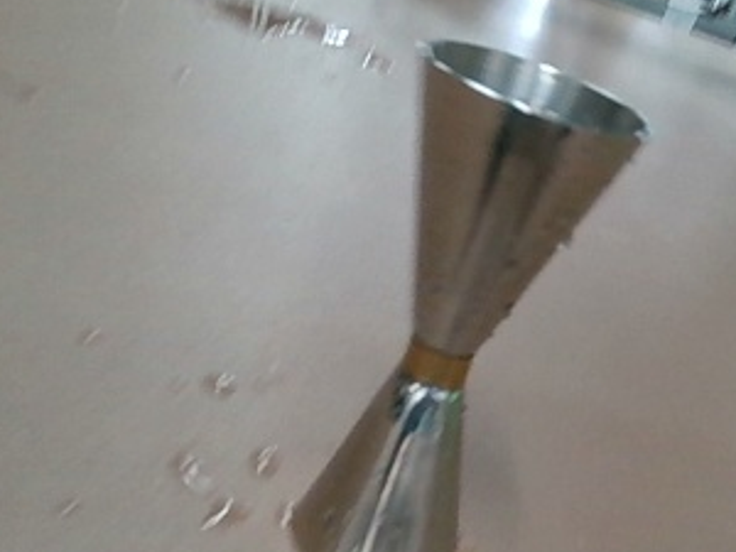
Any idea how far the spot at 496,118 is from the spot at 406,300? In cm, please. 19.6
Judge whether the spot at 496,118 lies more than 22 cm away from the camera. no
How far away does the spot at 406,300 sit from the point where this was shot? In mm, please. 360
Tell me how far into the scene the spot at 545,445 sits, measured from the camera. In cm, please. 29.2
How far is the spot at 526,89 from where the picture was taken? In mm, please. 195
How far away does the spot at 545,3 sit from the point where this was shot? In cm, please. 137.1
